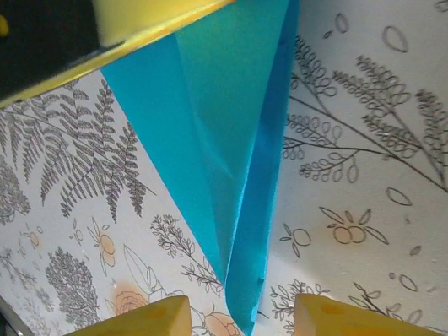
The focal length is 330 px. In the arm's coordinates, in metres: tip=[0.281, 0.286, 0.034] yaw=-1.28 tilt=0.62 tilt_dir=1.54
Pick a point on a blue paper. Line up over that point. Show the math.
Blue paper: at (201, 94)
Going straight down, the gripper lands at: (276, 277)
Gap right in the image ≈ -0.018 m
Gap up in the image ≈ 0.060 m
Image right, in the arm's axes = (cos(yaw), sin(yaw)) = (cos(-1.28), sin(-1.28)) = (0.287, -0.958)
Image up, in the arm's axes = (-sin(yaw), cos(yaw)) = (0.958, 0.287)
Move = gap right × image right + gap up × image up = -0.018 × (0.287, -0.958) + 0.060 × (0.958, 0.287) = (0.052, 0.034) m
New position = tip + move = (0.281, 0.286) + (0.052, 0.034) = (0.333, 0.320) m
Length of the move = √(0.052² + 0.034²) = 0.062 m
Lined up before moving (within 0.02 m)? 0.062 ≥ 0.02, so no
